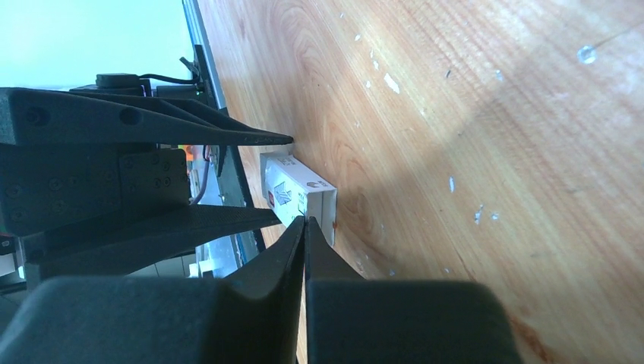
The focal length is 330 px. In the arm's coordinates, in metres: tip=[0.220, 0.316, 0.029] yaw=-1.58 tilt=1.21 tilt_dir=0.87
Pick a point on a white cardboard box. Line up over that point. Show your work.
White cardboard box: at (298, 193)
Where the gripper would land: (333, 218)
Offset right in the picture ≈ -0.006 m
Offset up in the picture ≈ 0.012 m
Picture right, in the arm's axes = (cos(yaw), sin(yaw)) = (cos(-1.58), sin(-1.58)) = (-0.009, -1.000)
Picture up, in the arm's axes = (-sin(yaw), cos(yaw)) = (1.000, -0.009)
Move = offset right * picture right + offset up * picture up = -0.006 * (-0.009, -1.000) + 0.012 * (1.000, -0.009) = (0.012, 0.006) m
New position = tip + move = (0.220, 0.316) + (0.012, 0.006) = (0.232, 0.322) m
Distance to move = sqrt(0.012^2 + 0.006^2) = 0.013 m
Lined up already (within 0.02 m)? 0.013 < 0.02, so yes
